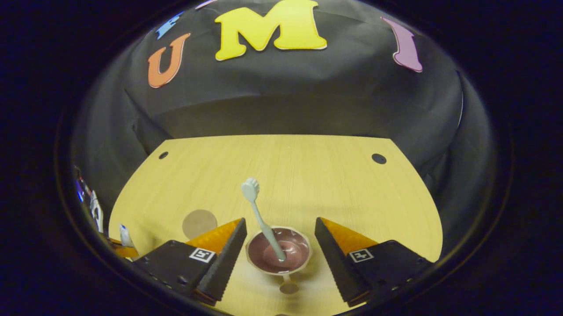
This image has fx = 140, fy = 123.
A straight line from the slender toothbrush at pixel x=268, y=233 to the coaster at pixel x=199, y=223 would be 0.219 meters long.
The nearer to the camera, of the coaster at pixel x=199, y=223 and the point at x=316, y=174, is the coaster at pixel x=199, y=223.
Looking at the slender toothbrush at pixel x=268, y=233 and the point at x=226, y=173, the camera sits closer to the slender toothbrush at pixel x=268, y=233.
Looking through the camera, the point at x=234, y=86 is about 0.403 meters away.
As the crow flies, the point at x=316, y=174 to the point at x=338, y=147 is 0.171 meters.
